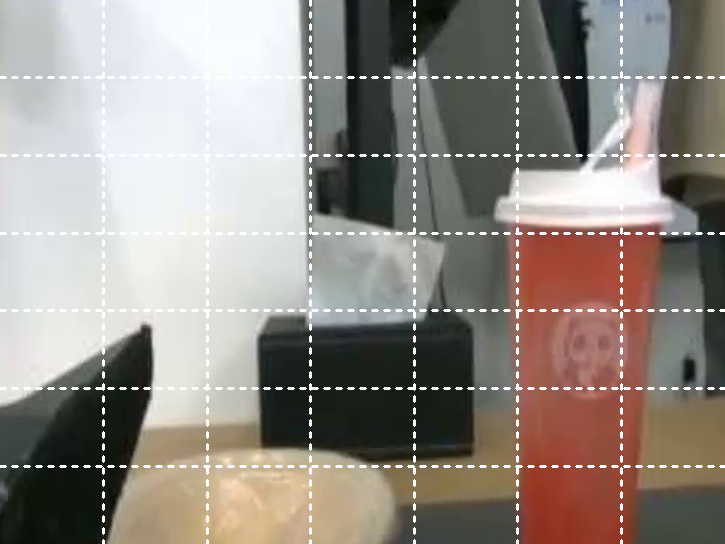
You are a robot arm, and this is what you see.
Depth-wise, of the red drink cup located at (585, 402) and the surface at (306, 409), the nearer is the red drink cup located at (585, 402).
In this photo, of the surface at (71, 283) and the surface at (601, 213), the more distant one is the surface at (71, 283).
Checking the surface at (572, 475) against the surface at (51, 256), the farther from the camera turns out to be the surface at (51, 256).
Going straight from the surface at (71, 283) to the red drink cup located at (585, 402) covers 649 mm.
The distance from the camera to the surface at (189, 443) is 791 mm.
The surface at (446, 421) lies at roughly 707 mm from the camera.
